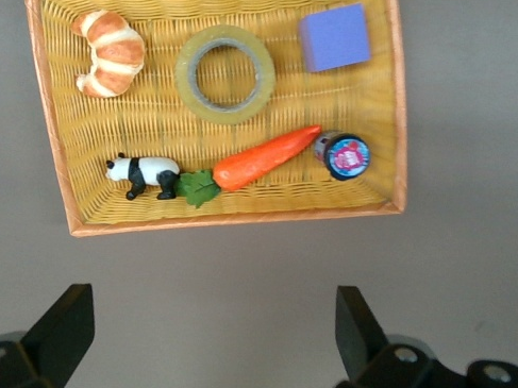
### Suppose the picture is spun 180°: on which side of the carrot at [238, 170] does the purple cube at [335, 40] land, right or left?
Left

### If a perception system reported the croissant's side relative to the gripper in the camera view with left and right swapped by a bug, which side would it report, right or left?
Right

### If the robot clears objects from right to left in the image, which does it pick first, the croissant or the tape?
The tape

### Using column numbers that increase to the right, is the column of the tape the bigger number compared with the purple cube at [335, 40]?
No

